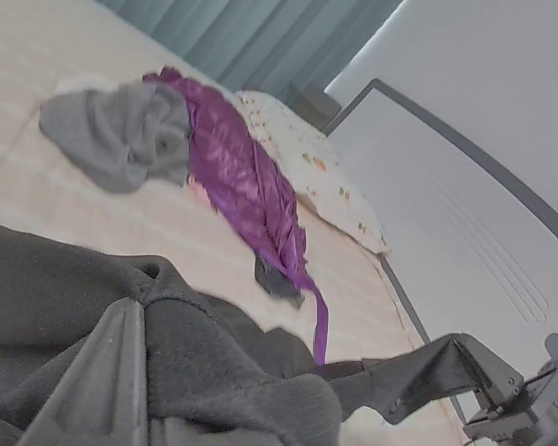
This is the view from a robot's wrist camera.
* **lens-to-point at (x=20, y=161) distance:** 268 mm
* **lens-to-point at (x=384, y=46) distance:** 1535 mm
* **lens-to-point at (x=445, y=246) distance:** 960 mm
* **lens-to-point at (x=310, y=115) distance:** 1598 mm
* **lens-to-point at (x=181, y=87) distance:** 472 mm
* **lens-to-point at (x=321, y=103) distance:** 1624 mm
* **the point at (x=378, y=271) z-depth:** 996 mm
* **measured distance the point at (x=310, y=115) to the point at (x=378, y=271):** 889 mm
